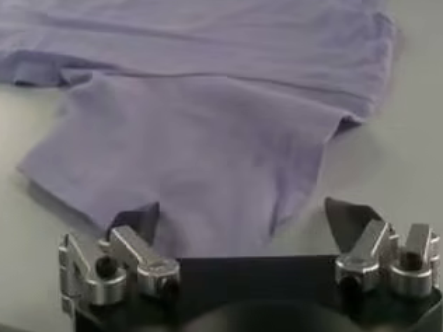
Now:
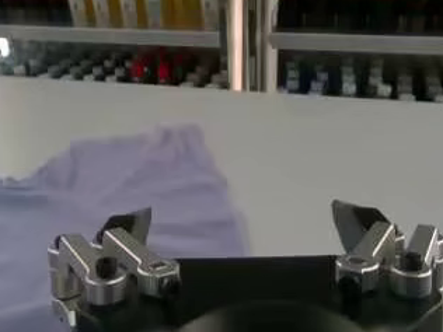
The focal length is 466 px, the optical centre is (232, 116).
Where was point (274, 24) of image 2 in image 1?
out of view
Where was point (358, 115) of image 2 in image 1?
out of view
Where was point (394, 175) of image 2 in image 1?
out of view
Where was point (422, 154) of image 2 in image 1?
out of view
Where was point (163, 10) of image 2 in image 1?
out of view
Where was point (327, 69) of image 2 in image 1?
out of view
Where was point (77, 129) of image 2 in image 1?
out of view
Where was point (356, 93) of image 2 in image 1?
out of view
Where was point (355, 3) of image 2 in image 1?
out of view
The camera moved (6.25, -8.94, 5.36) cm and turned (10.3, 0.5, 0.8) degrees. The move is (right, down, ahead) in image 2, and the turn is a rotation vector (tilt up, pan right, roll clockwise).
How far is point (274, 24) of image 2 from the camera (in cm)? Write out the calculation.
Match in image 1: out of view, so can't triangulate
Depth by eye ≈ 110.9 cm
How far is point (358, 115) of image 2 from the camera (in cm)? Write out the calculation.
Match in image 1: out of view, so can't triangulate
Depth by eye ≈ 53.9 cm
